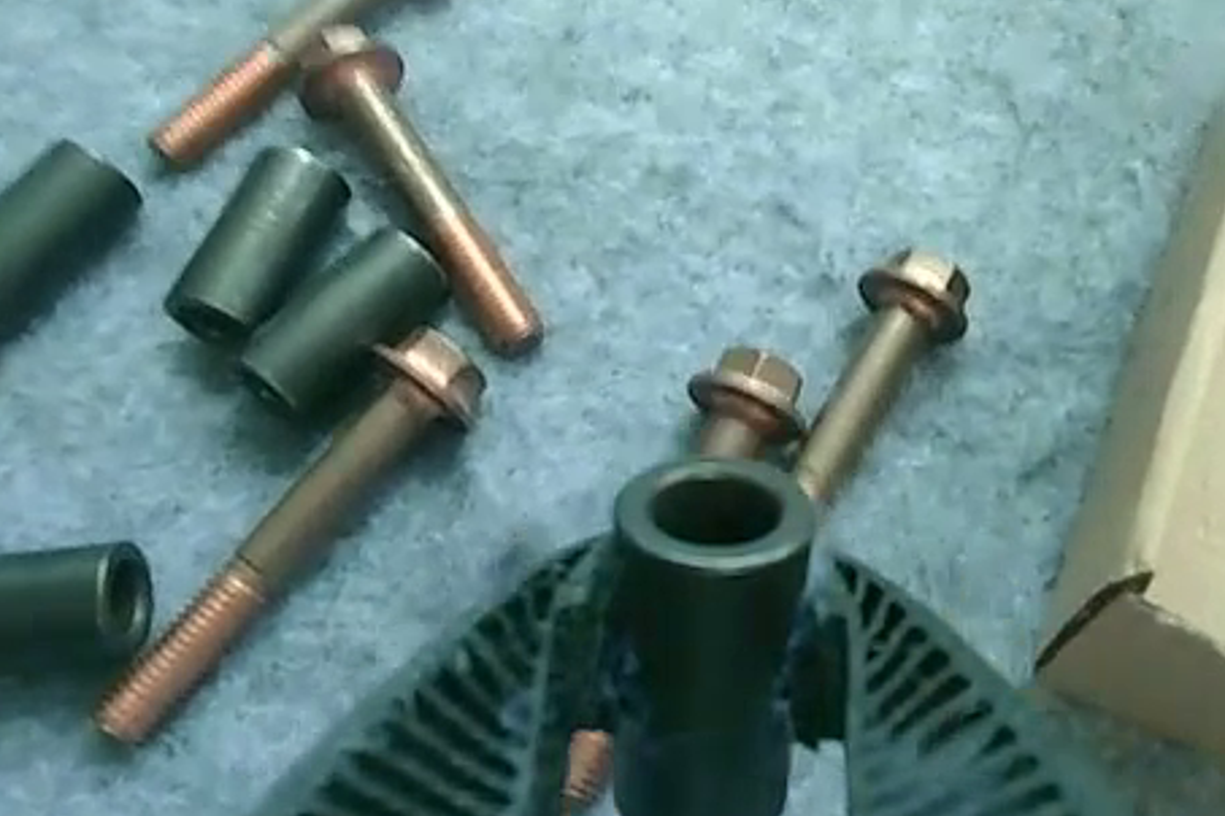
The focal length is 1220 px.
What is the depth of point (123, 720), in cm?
17.5
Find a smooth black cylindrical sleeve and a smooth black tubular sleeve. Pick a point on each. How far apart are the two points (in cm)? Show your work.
Smooth black cylindrical sleeve: pixel (277, 220), depth: about 21.1 cm
Smooth black tubular sleeve: pixel (68, 209), depth: about 21.1 cm
Offset across the image: about 3.6 cm
Depth offset = 21.1 - 21.1 = 0.0 cm
Total distance = sqrt(offset across the image^2 + depth offset^2) = sqrt(3.6^2 + 0.0^2) = 3.6 cm
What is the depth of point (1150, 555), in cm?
14.4
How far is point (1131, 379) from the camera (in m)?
0.201
